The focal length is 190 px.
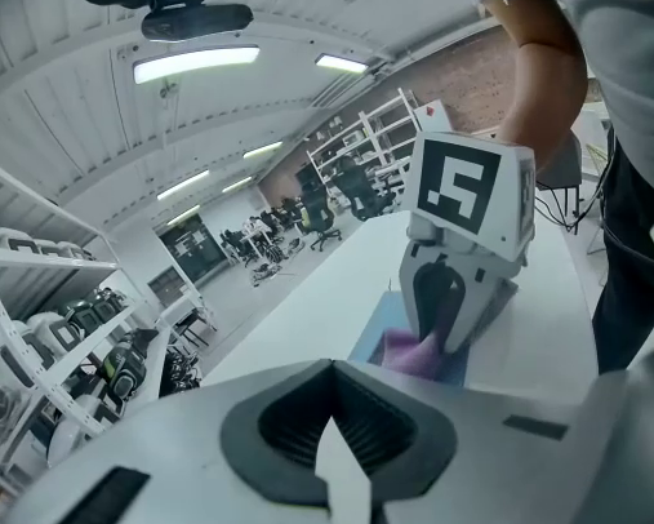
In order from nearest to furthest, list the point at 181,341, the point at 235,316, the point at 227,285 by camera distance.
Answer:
the point at 181,341
the point at 235,316
the point at 227,285

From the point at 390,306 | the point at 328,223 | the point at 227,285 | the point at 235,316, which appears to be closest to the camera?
the point at 390,306

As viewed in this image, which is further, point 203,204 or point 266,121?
point 203,204

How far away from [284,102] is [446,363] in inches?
186.63

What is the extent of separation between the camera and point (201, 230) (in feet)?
17.444

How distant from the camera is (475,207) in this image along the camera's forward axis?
102 millimetres

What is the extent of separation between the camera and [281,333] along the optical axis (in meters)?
0.400

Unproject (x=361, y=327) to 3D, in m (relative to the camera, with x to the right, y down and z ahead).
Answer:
(0.057, 0.106, 0.305)

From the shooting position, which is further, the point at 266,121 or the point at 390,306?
the point at 266,121

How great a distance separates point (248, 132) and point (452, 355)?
5.169 meters

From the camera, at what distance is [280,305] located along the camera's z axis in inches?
20.30

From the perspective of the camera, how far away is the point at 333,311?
14.95 inches

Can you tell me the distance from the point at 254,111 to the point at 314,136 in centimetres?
218.4

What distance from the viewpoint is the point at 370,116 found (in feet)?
11.689

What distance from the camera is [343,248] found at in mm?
648

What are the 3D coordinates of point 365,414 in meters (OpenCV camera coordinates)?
(0.018, 0.072, 0.076)

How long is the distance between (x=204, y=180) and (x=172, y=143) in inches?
111.86

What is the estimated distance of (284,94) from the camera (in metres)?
3.043

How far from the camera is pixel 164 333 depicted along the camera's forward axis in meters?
1.655

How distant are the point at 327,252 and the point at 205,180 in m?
4.282

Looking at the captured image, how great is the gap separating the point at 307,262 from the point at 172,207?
479.2 centimetres

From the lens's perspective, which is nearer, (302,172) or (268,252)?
(268,252)

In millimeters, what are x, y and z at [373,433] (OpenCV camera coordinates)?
(21, 79, 71)
